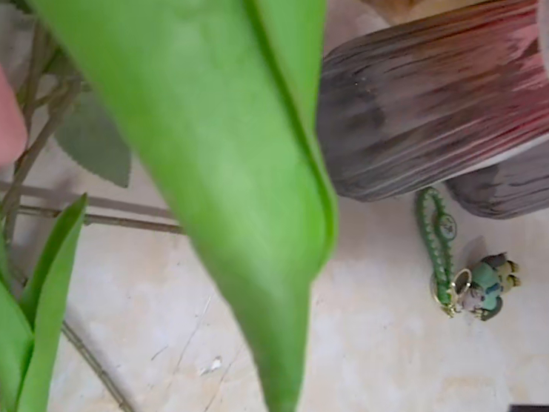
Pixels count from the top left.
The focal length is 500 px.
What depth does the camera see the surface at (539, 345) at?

48.3cm

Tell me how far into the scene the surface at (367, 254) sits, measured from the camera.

36.7cm

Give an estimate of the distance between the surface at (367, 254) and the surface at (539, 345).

23.6cm

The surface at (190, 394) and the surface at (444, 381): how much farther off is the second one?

12.1cm

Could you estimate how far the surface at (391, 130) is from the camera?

28.5cm

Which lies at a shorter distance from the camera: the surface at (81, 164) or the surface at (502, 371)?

The surface at (81, 164)

